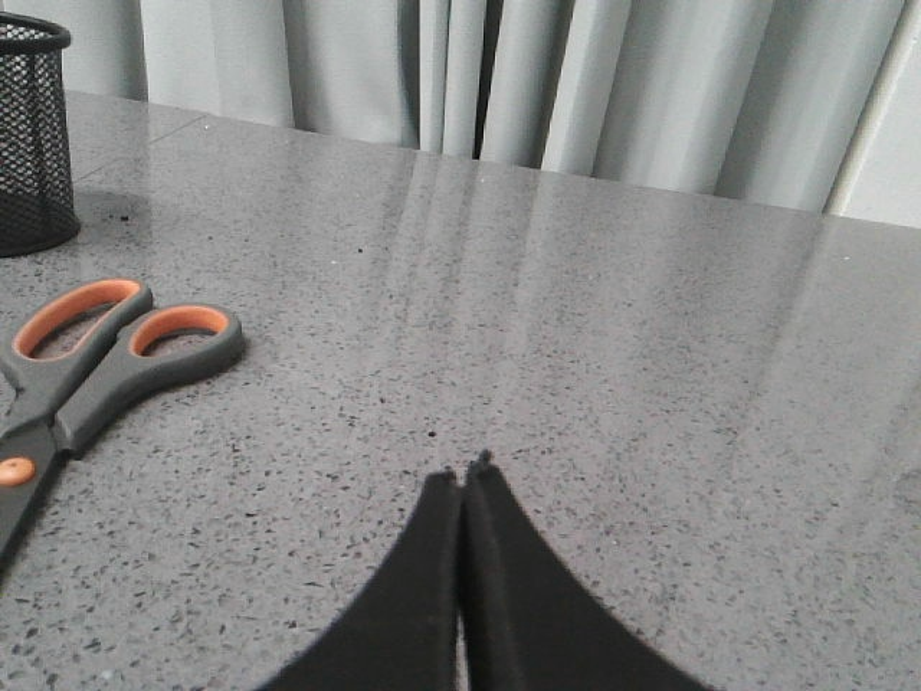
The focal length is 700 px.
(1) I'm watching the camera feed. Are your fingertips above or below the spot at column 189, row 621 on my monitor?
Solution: above
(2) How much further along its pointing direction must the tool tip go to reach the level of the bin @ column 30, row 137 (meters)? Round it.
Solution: around 0.24 m
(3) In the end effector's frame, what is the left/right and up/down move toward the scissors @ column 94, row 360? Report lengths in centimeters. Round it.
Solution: 13 cm left; 3 cm down
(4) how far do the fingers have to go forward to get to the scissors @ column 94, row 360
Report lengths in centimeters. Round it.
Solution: around 14 cm
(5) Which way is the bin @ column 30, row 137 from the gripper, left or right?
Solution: left
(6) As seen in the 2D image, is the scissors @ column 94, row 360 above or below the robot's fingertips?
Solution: above
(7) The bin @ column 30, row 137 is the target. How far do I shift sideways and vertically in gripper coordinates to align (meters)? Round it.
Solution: 0.20 m left; 0.04 m up
